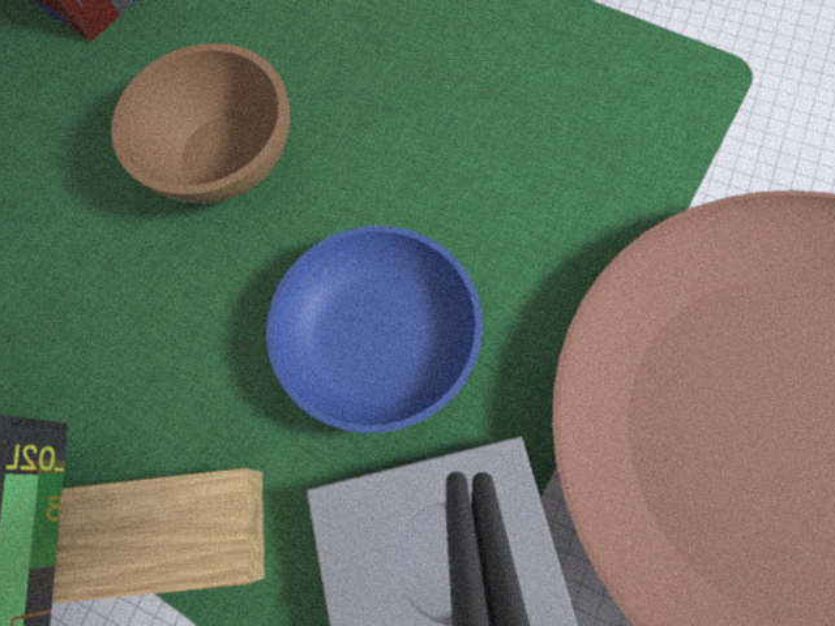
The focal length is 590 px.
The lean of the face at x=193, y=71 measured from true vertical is 18 deg.
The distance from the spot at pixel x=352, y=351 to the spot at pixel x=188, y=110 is 6 inches.
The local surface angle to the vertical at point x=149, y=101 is 18 deg.
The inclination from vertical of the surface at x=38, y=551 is 17 deg.
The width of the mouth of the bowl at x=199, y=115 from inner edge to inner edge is 3 inches.
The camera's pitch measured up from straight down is 19 deg.
